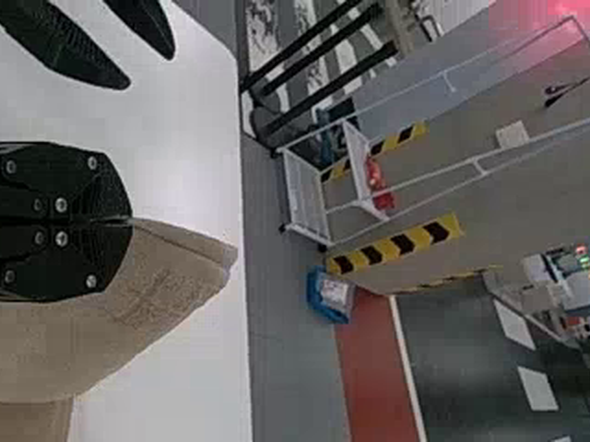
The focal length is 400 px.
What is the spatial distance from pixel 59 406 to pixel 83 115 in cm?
34.5

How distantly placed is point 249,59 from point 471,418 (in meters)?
3.474

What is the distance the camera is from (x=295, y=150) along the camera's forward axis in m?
2.649

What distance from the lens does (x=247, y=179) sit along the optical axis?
7.092ft

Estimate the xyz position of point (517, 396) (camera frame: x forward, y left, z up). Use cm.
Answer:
(516.2, -275.1, -219.3)

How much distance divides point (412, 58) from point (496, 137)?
842 millimetres

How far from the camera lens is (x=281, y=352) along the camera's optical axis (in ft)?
6.108

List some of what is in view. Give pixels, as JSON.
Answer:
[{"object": "towel", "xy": [165, 280]}]

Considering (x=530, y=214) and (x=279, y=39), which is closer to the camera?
(x=530, y=214)

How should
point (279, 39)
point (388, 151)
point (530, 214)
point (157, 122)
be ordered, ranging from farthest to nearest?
point (279, 39) → point (388, 151) → point (530, 214) → point (157, 122)

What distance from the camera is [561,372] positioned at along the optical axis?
8743mm

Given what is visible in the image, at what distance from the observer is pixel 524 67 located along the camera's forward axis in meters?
2.111

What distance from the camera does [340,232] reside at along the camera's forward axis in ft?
8.053

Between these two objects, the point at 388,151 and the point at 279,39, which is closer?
the point at 388,151

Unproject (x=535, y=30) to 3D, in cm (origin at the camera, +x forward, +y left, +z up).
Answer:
(211.2, -122.0, 97.3)

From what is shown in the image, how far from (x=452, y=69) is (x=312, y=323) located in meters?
1.503

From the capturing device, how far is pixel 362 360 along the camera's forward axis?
2.435 m

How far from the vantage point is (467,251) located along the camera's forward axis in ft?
7.748
